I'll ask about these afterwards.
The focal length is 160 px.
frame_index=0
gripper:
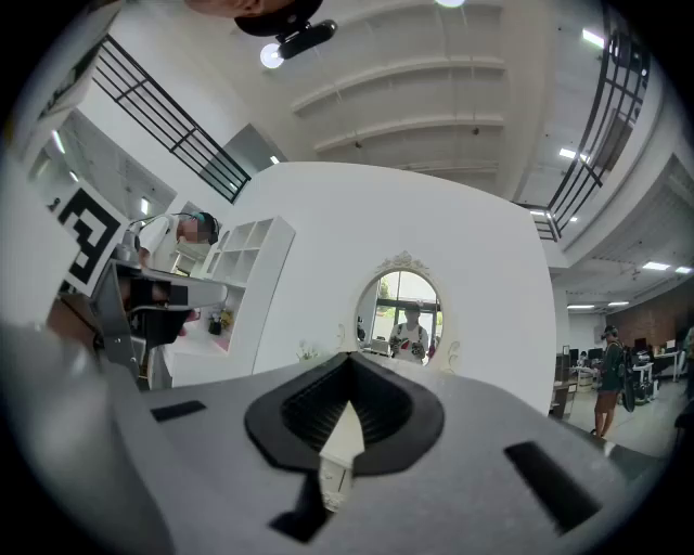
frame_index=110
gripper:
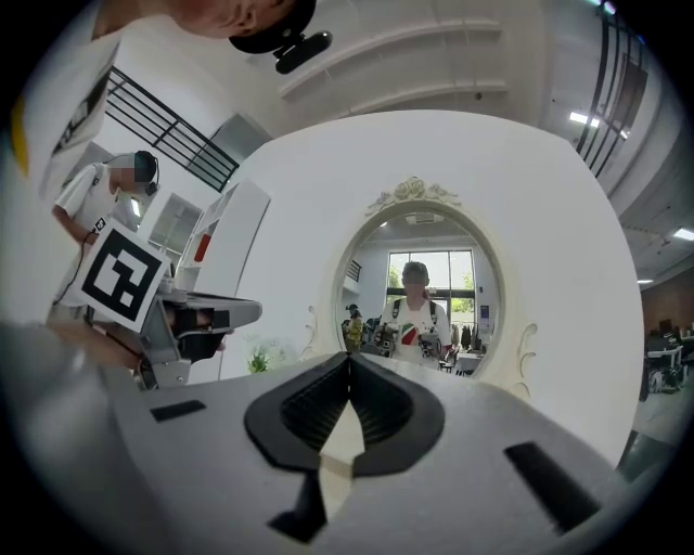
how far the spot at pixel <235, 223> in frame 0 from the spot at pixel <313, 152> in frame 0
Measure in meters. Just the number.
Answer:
4.04
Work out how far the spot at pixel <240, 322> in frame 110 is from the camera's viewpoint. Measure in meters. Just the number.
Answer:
0.17
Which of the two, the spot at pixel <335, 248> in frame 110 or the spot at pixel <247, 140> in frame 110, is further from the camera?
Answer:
spot at pixel <247, 140> in frame 110
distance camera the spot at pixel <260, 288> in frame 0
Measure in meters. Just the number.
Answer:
1.13
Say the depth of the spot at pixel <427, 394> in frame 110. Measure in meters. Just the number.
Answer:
0.06
